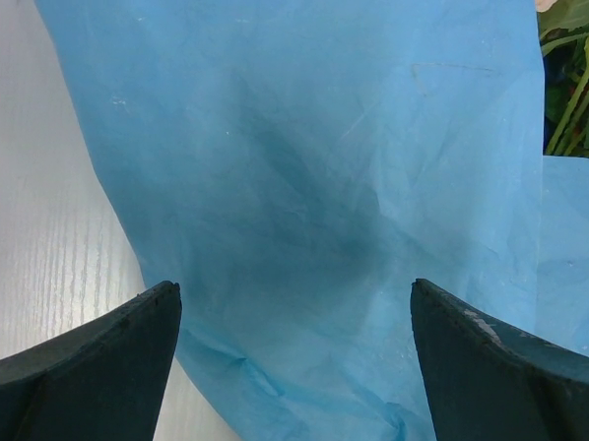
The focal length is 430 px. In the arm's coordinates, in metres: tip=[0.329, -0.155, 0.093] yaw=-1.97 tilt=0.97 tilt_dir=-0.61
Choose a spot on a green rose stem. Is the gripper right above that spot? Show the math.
Green rose stem: pixel (563, 122)
Going straight down, the gripper lands at: (276, 286)
Error right in the image ≈ 0.178 m
Error up in the image ≈ 0.090 m
Image right, in the arm's axes = (cos(yaw), sin(yaw)) = (cos(-1.97), sin(-1.97)) = (-0.389, -0.921)
Image up, in the arm's axes = (-sin(yaw), cos(yaw)) = (0.921, -0.389)
Move = error right · image right + error up · image up = 0.178 · (-0.389, -0.921) + 0.090 · (0.921, -0.389) = (0.014, -0.199) m
New position = tip + move = (0.329, -0.155) + (0.014, -0.199) = (0.343, -0.354) m
Length of the move = √(0.014² + (-0.199)²) = 0.199 m
Lined up (within 0.02 m)? 0.199 ≥ 0.02, so no
